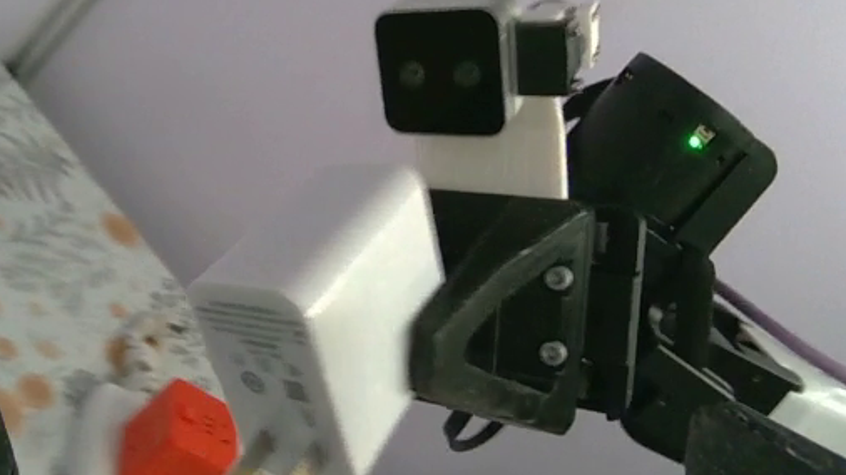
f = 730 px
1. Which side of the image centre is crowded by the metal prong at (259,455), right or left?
Left
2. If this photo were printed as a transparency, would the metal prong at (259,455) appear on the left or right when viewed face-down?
Right
